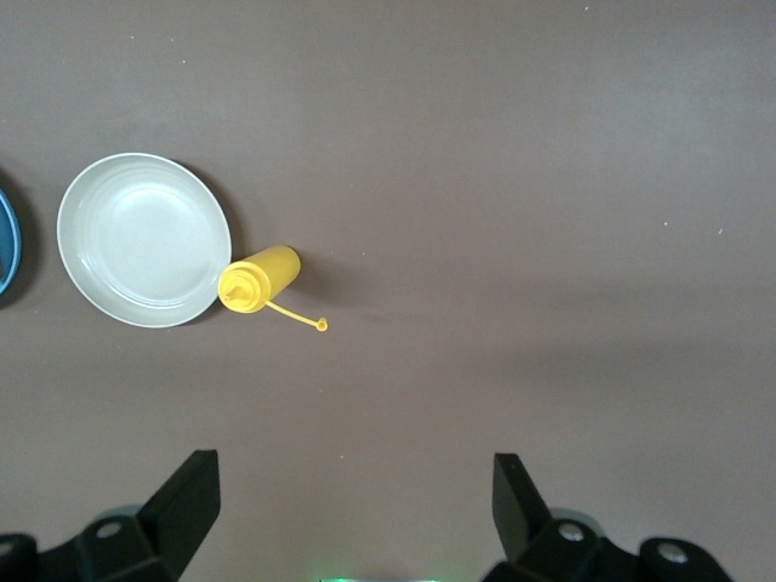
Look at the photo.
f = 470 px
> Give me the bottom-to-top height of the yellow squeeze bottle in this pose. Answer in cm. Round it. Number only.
16
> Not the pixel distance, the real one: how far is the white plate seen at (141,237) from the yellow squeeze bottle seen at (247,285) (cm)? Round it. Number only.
23
